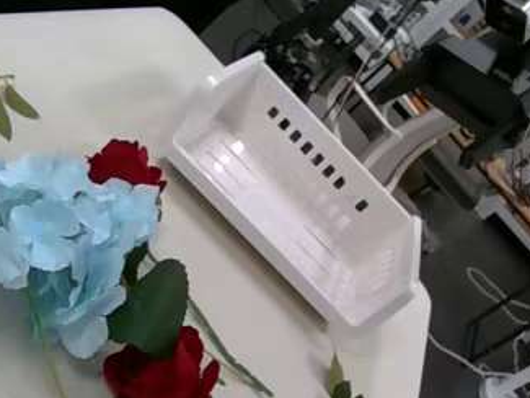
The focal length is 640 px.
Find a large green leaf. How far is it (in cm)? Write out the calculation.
Pixel: (155, 310)
Edge pixels: (128, 294), (183, 316)
Apparent size = sqrt((183 - 128)**2 + (316 - 294)**2) = 59 px
Real size ~ 4.7 cm
Depth = focal length * real size / apparent size = 640 * 4.7 / 59 = 51.0 cm
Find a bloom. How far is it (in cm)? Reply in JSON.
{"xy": [160, 397], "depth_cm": 48.4}
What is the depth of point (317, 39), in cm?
136.1
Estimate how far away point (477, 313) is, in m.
3.58
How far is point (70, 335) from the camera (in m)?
0.49
